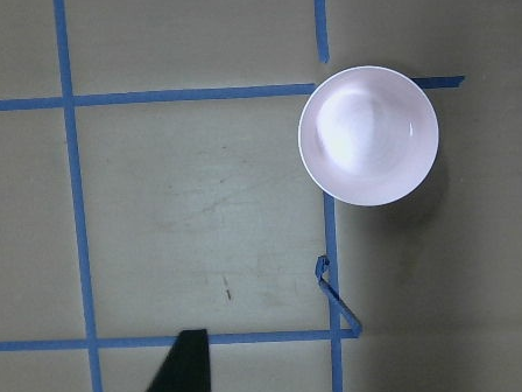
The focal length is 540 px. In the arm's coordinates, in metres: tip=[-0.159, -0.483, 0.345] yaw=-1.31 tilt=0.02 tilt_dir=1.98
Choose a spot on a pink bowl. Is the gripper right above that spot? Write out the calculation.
Pink bowl: pixel (367, 137)
Where the gripper would land: (356, 161)
Error right in the image ≈ 0.011 m
Error up in the image ≈ 0.023 m
Image right, in the arm's axes = (cos(yaw), sin(yaw)) = (cos(-1.31), sin(-1.31)) = (0.258, -0.966)
Image up, in the arm's axes = (-sin(yaw), cos(yaw)) = (0.966, 0.258)
Move = error right * image right + error up * image up = 0.011 * (0.258, -0.966) + 0.023 * (0.966, 0.258) = (0.025, -0.005) m
Target = tip + move = (-0.159, -0.483) + (0.025, -0.005) = (-0.134, -0.488) m
Distance to move = sqrt(0.025^2 + (-0.005)^2) = 0.025 m
Lined up (within 0.02 m)? 0.025 >= 0.02, so no
